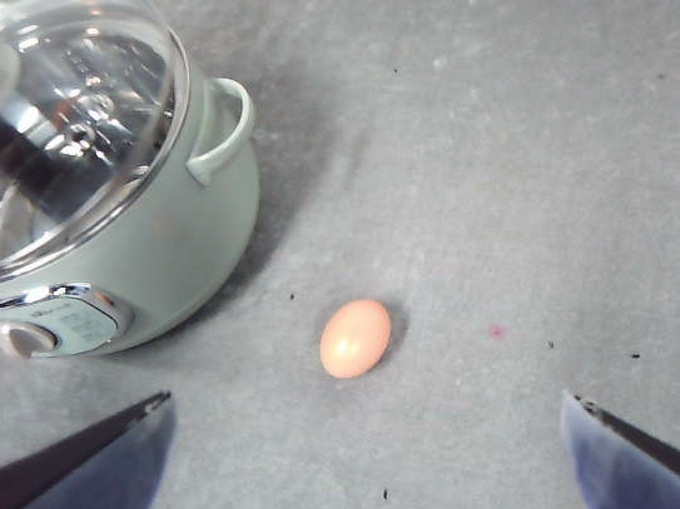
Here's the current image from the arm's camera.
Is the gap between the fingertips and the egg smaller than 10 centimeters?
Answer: no
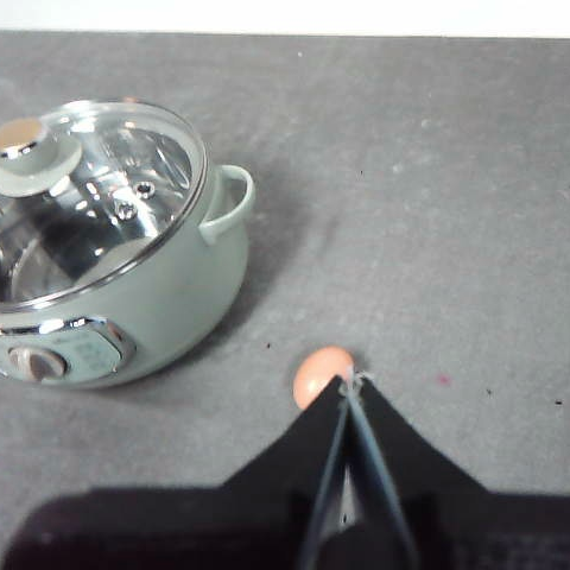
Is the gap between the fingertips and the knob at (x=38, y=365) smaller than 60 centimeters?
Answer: yes
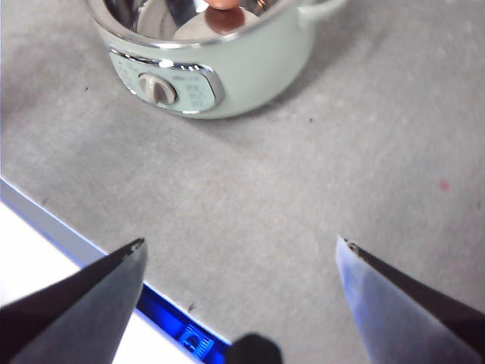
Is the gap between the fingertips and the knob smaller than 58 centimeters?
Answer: yes
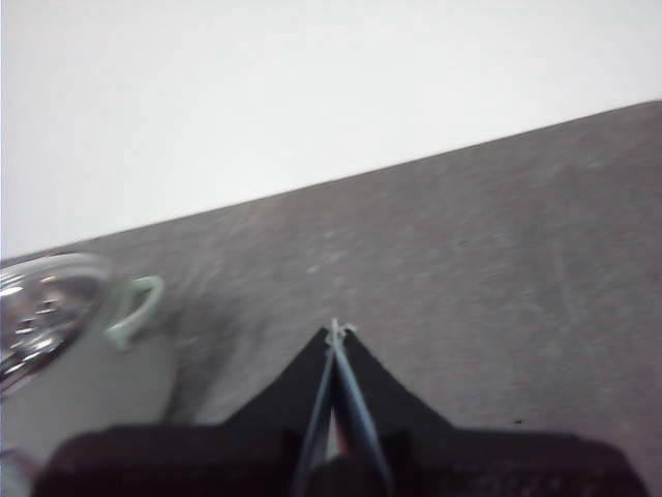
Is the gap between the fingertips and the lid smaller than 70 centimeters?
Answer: yes
